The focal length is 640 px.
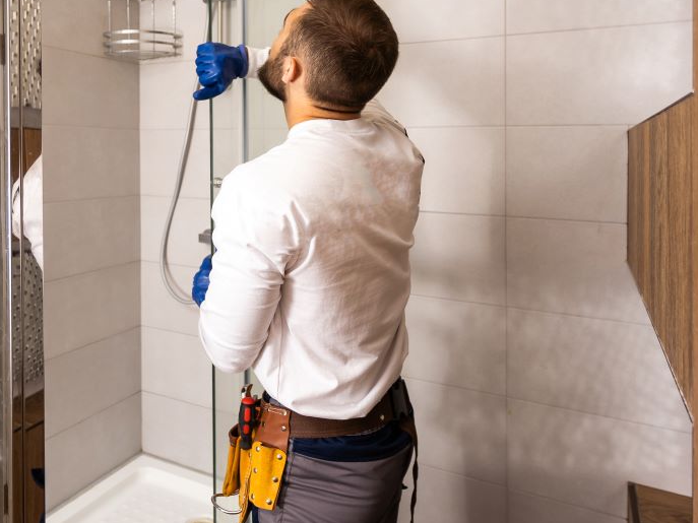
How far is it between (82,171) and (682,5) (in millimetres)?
1727

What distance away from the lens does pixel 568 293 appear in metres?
1.70

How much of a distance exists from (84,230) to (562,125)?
4.88 feet

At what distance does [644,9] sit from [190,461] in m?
2.01

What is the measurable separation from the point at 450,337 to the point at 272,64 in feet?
3.14

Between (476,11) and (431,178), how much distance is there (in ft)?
1.46

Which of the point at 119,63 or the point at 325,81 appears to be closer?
the point at 325,81

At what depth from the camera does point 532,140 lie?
1.67 meters

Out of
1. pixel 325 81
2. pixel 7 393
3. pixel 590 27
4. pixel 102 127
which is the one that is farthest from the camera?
pixel 102 127

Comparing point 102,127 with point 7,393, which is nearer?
point 7,393

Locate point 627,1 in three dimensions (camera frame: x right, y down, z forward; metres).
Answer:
(0.63, -0.61, 1.55)

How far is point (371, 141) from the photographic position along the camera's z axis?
114 cm

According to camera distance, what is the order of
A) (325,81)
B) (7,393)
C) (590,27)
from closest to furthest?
(7,393)
(325,81)
(590,27)

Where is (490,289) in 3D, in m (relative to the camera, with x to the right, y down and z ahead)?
(0.36, 0.07, 1.77)

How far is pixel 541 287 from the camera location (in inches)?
67.6

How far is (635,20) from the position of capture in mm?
1546

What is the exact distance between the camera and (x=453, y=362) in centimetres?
182

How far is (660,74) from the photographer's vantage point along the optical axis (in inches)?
60.8

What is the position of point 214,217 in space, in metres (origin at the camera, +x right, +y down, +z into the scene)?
(-0.23, -0.08, 1.07)

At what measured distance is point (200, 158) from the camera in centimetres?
219

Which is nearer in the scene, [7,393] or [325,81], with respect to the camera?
[7,393]

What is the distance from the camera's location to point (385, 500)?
1244 millimetres

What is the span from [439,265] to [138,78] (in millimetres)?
1290
